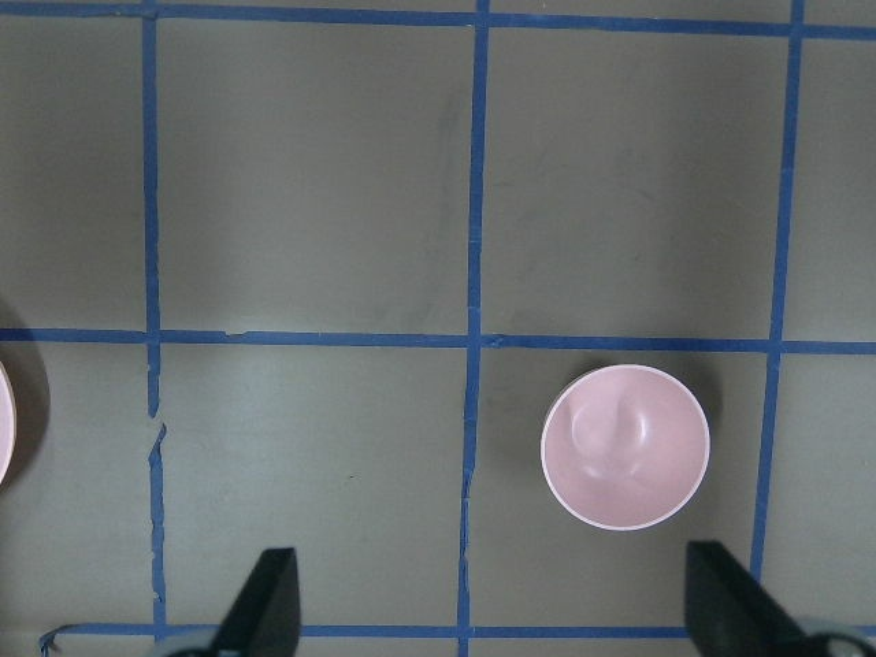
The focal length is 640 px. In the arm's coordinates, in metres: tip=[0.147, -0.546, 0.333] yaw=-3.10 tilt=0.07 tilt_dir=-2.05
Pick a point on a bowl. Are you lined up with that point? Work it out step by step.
Bowl: at (626, 445)
Going straight down, the gripper lands at: (445, 387)
Error right in the picture ≈ 0.139 m
Error up in the picture ≈ -0.049 m
Picture right, in the arm's axes = (cos(yaw), sin(yaw)) = (cos(-3.10), sin(-3.10)) = (-0.999, -0.042)
Picture up, in the arm's axes = (-sin(yaw), cos(yaw)) = (0.042, -0.999)
Move = error right · picture right + error up · picture up = 0.139 · (-0.999, -0.042) + (-0.049) · (0.042, -0.999) = (-0.141, 0.043) m
Target = tip + move = (0.147, -0.546) + (-0.141, 0.043) = (0.006, -0.503) m
Distance to move = √((-0.141)² + 0.043²) = 0.147 m
Lined up (within 0.02 m)? 0.147 ≥ 0.02, so no
